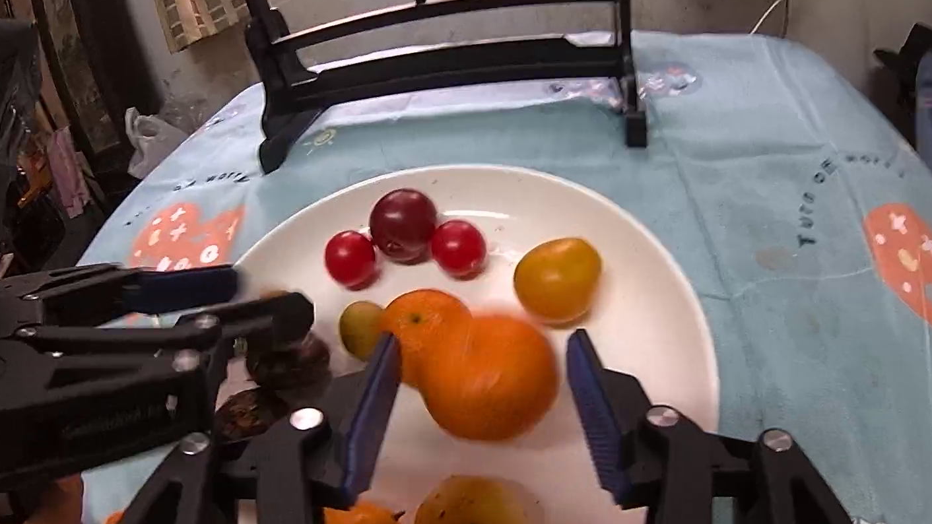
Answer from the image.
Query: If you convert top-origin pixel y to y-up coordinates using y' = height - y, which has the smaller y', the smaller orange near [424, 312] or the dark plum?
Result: the smaller orange
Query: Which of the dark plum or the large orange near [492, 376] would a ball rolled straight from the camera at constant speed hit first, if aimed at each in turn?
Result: the large orange
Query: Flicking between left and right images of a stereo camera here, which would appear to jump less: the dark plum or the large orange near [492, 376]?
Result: the dark plum
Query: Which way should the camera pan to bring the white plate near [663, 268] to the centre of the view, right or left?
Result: right
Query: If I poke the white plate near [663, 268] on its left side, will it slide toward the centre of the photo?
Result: no
